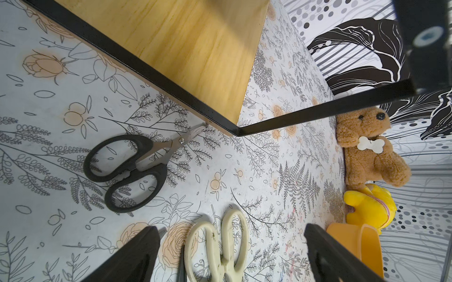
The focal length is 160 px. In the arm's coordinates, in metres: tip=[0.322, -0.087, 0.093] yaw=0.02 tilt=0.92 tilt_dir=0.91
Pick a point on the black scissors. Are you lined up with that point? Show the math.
Black scissors: pixel (148, 147)
Spot straight below the gripper: (175, 209)
Error right in the image ≈ -0.031 m
Error up in the image ≈ 0.055 m
Image right, in the arm's axes = (cos(yaw), sin(yaw)) = (cos(0.02), sin(0.02)) = (1.000, 0.020)
Image up, in the arm's axes = (-sin(yaw), cos(yaw)) = (-0.020, 1.000)
Move = error right × image right + error up × image up = -0.031 × (1.000, 0.020) + 0.055 × (-0.020, 1.000) = (-0.032, 0.054) m
Goal = tip + move = (0.322, -0.087) + (-0.032, 0.054) = (0.290, -0.033) m
Distance to move = √((-0.032)² + 0.054²) = 0.063 m
Lined up (within 0.02 m)? 0.063 ≥ 0.02, so no
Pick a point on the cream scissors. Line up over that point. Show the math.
Cream scissors: pixel (222, 266)
Spot straight below the gripper: (175, 209)
Error right in the image ≈ 0.054 m
Error up in the image ≈ -0.061 m
Image right, in the arm's axes = (cos(yaw), sin(yaw)) = (cos(0.02), sin(0.02)) = (1.000, 0.020)
Image up, in the arm's axes = (-sin(yaw), cos(yaw)) = (-0.020, 1.000)
Move = error right × image right + error up × image up = 0.054 × (1.000, 0.020) + (-0.061) × (-0.020, 1.000) = (0.055, -0.060) m
Goal = tip + move = (0.322, -0.087) + (0.055, -0.060) = (0.377, -0.147) m
Distance to move = √(0.055² + (-0.060)²) = 0.081 m
Lined up to begin with (within 0.02 m)? 0.081 ≥ 0.02, so no
